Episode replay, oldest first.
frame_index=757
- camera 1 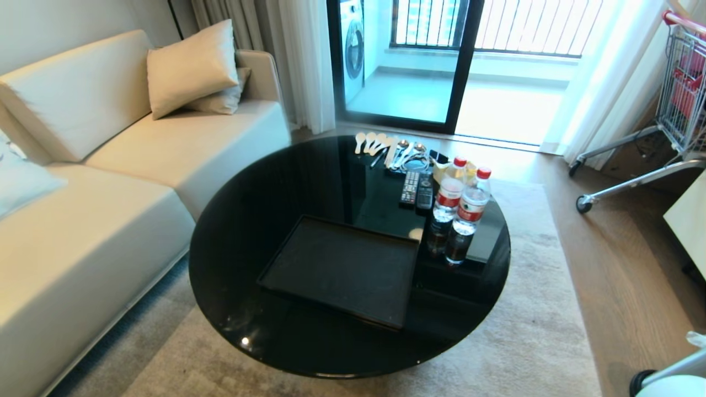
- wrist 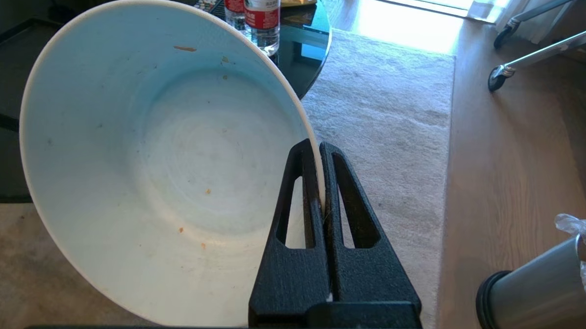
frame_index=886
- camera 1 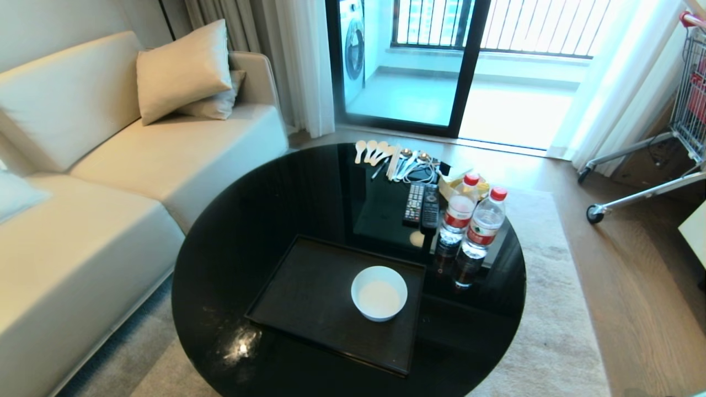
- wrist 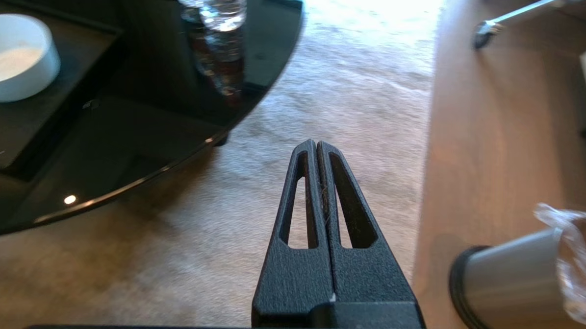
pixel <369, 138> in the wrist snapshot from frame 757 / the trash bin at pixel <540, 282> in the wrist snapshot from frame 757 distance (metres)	0.602
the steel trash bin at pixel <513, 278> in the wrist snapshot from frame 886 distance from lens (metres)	0.655
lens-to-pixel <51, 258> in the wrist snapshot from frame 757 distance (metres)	0.781
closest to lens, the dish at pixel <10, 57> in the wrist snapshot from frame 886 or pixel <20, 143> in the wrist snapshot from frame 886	pixel <20, 143> in the wrist snapshot from frame 886
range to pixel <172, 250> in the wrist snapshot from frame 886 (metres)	0.746
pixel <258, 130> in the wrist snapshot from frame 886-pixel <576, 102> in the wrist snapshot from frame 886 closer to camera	pixel <258, 130> in the wrist snapshot from frame 886
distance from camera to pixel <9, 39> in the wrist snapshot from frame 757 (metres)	0.589
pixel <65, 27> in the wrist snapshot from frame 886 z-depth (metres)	0.450
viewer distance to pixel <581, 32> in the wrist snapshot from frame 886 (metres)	1.319
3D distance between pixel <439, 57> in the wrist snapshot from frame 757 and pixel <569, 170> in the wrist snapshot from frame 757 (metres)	0.659
